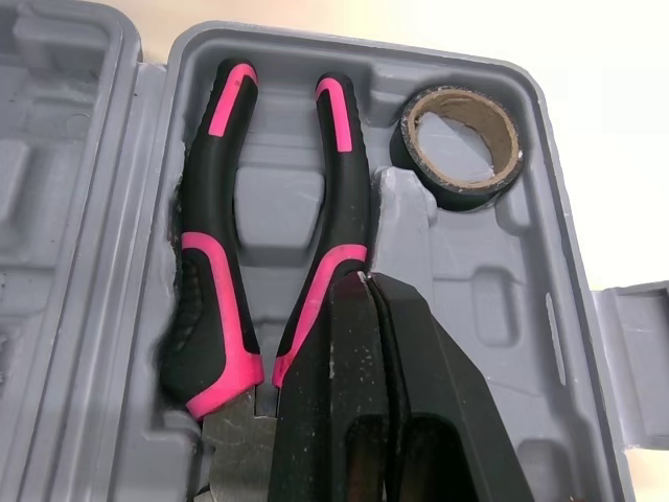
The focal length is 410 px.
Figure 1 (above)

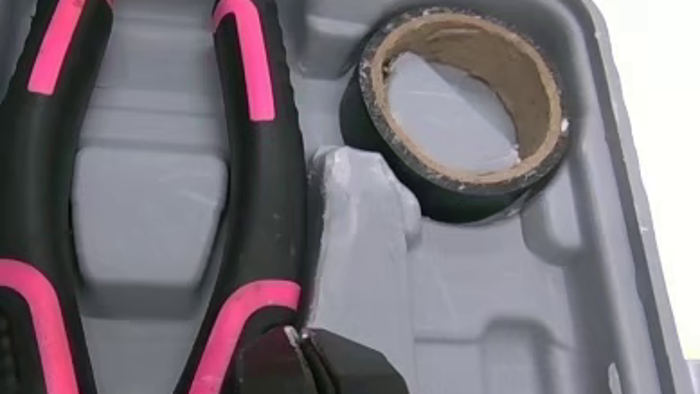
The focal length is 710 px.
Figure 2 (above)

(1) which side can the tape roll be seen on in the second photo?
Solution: right
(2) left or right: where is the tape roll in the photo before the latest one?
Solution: right
